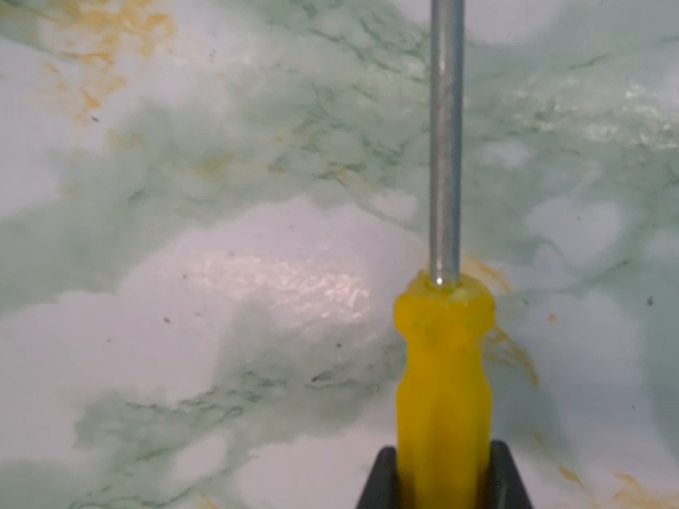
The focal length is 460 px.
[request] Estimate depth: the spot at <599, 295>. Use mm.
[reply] 102 millimetres
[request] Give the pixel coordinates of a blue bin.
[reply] not in view
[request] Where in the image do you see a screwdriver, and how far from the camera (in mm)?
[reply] <443, 366>, 77 millimetres
